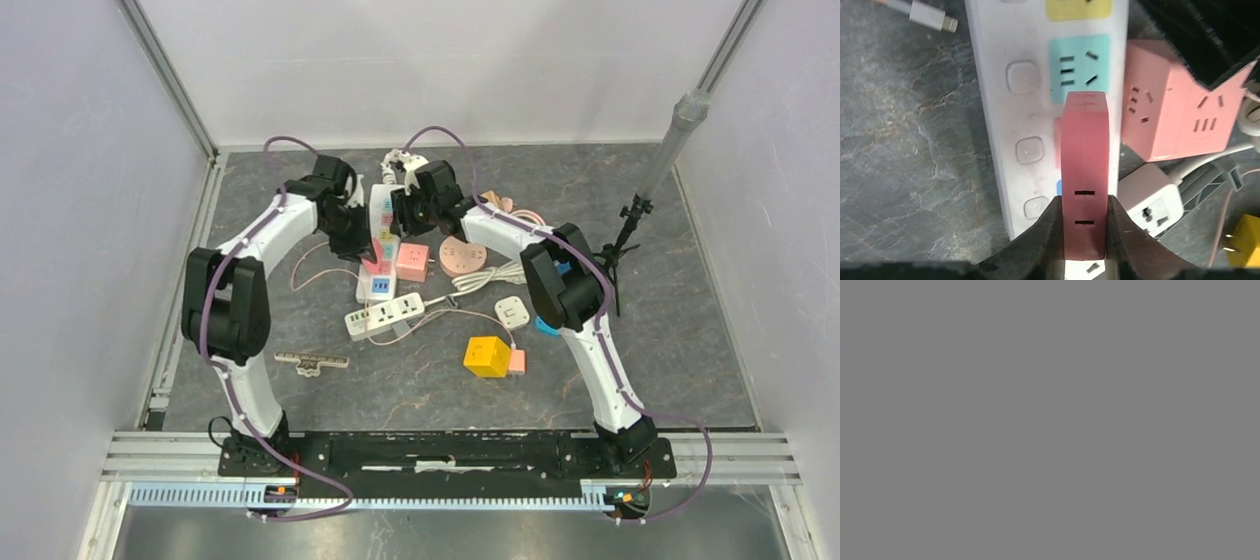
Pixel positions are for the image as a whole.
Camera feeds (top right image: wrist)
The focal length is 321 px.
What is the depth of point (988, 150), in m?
0.202
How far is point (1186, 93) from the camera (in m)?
0.168
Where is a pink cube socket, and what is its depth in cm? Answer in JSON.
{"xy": [1173, 107], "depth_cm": 16.9}
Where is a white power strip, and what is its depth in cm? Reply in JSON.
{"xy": [1015, 107], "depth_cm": 16.4}
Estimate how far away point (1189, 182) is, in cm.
29.1
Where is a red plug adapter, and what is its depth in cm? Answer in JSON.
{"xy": [1087, 167], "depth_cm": 10.8}
